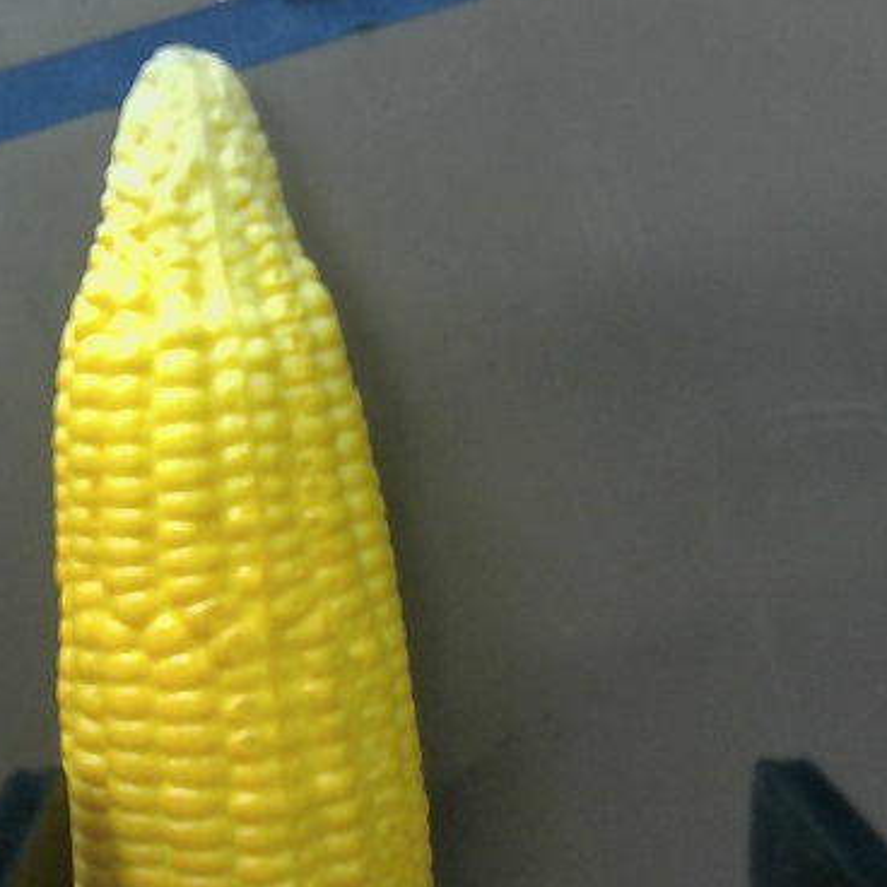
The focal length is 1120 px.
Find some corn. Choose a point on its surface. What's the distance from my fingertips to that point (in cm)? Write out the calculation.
Where the fingertips would meet: pixel (401, 790), depth: about 16.0 cm
Corn: pixel (242, 748), depth: about 13.4 cm
Forward = object depth - fingertip depth = 13.4 - 16.0 = -2.6 cm
Right of the fingertips: about -2.1 cm
Down from the fingertips: about -1.5 cm
Total distance = sqrt(forward^2 + right^2 + down^2) = sqrt((-2.6)^2 + (-2.1)^2 + (-1.5)^2) = 3.7 cm
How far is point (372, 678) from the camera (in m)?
0.142
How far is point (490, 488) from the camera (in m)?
0.174
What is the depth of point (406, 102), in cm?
16.7
